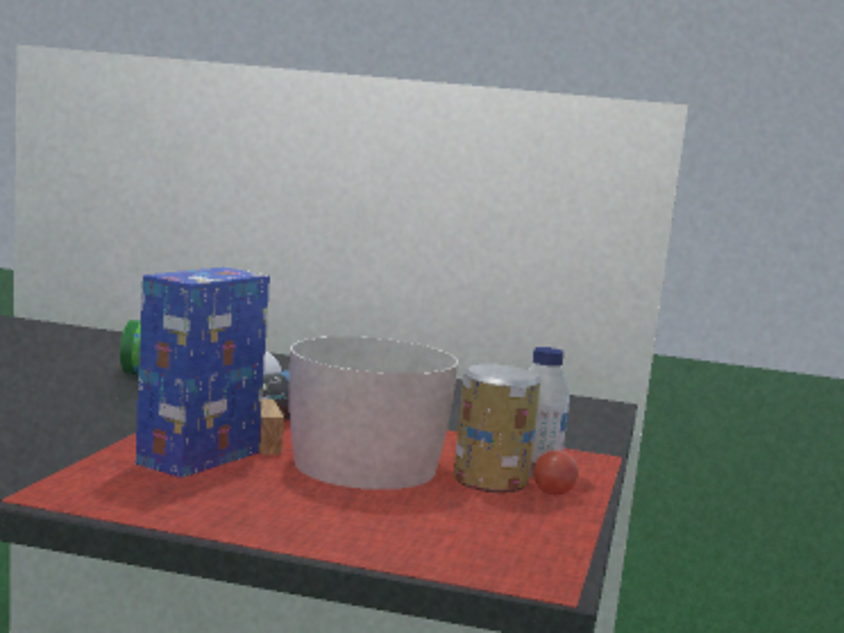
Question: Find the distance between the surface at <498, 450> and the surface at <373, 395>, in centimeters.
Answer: 13

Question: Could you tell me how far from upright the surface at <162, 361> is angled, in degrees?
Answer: 0

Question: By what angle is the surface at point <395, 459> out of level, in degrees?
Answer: 81

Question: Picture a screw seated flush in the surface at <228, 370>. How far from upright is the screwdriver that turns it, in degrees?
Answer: 90

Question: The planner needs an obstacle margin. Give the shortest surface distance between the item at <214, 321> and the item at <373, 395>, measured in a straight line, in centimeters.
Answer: 3

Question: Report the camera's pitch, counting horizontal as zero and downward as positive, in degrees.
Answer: 10

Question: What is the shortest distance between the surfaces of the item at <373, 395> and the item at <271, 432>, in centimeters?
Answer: 1

